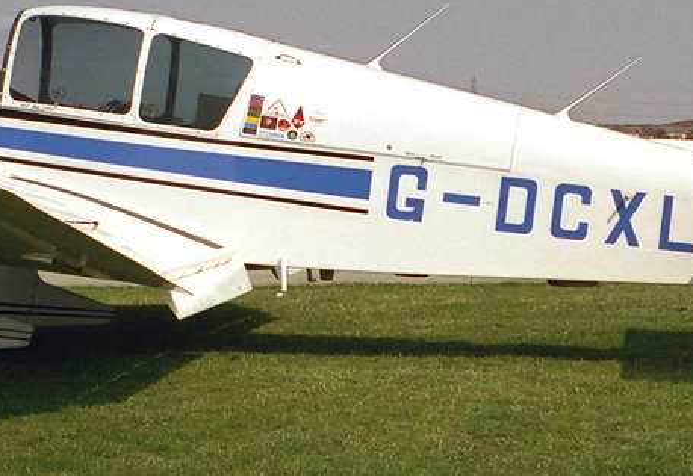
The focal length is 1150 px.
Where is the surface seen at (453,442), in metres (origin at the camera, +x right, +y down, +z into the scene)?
(0.59, 1.13, 6.41)

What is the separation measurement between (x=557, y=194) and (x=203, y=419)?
300 centimetres

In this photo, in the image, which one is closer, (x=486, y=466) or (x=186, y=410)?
(x=486, y=466)

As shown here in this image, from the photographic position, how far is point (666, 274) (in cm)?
810

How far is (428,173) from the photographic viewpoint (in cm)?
833

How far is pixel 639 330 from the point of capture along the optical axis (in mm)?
9857

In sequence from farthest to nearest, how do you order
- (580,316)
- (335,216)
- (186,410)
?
(580,316)
(335,216)
(186,410)

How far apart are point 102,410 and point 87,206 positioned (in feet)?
5.30

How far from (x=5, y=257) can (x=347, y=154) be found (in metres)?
2.51

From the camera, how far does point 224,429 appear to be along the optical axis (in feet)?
22.1

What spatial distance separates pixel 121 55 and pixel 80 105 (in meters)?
0.48

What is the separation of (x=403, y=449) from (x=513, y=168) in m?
2.69

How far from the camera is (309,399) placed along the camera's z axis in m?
7.42

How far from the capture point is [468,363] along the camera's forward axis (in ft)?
27.9

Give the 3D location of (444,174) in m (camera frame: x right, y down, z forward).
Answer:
(0.71, -0.46, 8.31)

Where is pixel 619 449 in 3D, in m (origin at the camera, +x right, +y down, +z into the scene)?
(1.47, 1.14, 6.21)

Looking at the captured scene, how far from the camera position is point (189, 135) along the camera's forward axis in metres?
8.48

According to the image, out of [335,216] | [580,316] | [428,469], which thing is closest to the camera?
[428,469]

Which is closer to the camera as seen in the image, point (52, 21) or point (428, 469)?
point (428, 469)

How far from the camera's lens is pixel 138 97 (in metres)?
8.43

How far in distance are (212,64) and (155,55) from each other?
423 mm

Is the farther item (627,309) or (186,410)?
(627,309)

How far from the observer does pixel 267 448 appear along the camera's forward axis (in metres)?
6.34
